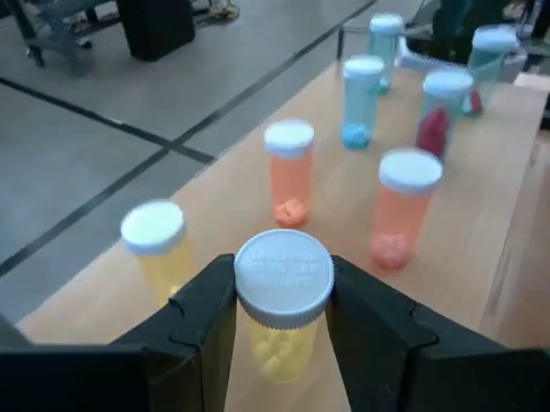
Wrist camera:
Measured from the camera, the surface at (61,119) is 2.39 metres away.
Seen from the camera, the surface at (86,168) lies at a depth of 1.97 metres.
Comparing the surface at (42,42) and the surface at (539,98), the smaller distance from the camera belongs to the surface at (539,98).
The surface at (321,232) lies at roughly 0.22 metres from the camera.
The distance between the lens and the surface at (147,32) is 2.85 metres.
The distance from the camera to the surface at (218,84) is 2.66 metres.
